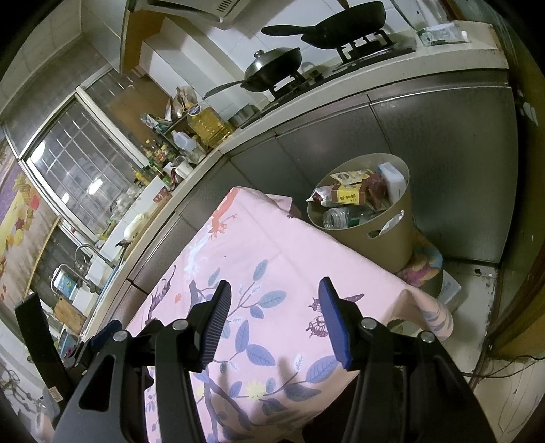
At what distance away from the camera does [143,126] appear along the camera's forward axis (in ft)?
3.850

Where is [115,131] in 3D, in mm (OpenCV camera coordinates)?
(-1150, -724, 1046)

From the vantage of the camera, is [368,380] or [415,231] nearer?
[368,380]

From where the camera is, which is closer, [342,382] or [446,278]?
[342,382]

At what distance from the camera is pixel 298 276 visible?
0.287 meters

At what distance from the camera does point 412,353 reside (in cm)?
6.1

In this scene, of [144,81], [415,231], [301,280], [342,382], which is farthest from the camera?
[144,81]

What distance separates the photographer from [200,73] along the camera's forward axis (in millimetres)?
1035

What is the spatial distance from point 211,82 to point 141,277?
1.260 metres

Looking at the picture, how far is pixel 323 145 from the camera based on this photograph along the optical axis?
0.602 m

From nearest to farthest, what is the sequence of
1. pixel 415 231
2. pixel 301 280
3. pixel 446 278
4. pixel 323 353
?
pixel 323 353 → pixel 301 280 → pixel 415 231 → pixel 446 278

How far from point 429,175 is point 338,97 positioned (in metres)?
0.311

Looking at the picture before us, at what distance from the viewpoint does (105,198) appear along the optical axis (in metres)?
1.119

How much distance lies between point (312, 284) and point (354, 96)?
44.2 cm

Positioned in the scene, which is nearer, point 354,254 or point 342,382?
point 342,382

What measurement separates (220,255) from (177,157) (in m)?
0.980

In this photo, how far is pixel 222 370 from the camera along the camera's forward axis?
257 millimetres

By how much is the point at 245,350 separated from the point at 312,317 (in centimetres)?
11.2

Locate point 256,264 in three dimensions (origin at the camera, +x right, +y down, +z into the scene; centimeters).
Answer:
(-3.3, 5.8, 36.0)

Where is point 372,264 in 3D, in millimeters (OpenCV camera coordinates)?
(115, 39, 228)

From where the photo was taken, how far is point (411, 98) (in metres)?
0.310

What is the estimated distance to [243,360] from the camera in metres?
0.250

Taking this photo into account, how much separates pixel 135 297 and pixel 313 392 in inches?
35.27
